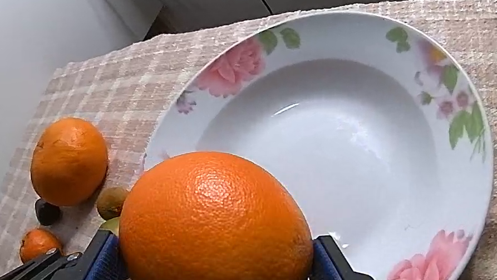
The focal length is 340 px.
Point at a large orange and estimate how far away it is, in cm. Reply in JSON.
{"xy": [213, 235], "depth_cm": 9.3}
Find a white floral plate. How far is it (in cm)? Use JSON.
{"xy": [355, 109], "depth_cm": 16.5}
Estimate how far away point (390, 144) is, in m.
0.14
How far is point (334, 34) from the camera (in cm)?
17.2
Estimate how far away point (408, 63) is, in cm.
14.0
